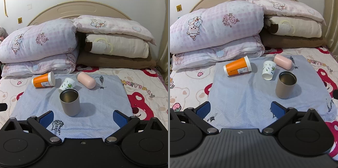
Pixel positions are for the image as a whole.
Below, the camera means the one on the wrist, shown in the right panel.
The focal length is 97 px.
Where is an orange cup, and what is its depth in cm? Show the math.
Pixel: (237, 67)
Edges: (224, 71), (249, 63)
Size in pixels = sqrt((249 - 224)^2 + (71 - 63)^2) = 26 px
Physical size ≈ 13.3 cm
Depth = focal length * physical size / size in pixels = 97 * 13.3 / 26 = 49.6 cm
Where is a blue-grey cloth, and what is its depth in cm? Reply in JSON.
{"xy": [238, 93], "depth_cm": 43.9}
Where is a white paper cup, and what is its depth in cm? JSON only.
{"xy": [268, 70], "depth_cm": 43.9}
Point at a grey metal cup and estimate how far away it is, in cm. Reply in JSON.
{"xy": [285, 85], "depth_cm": 31.7}
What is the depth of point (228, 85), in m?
0.481
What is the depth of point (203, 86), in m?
0.513
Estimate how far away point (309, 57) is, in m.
0.577
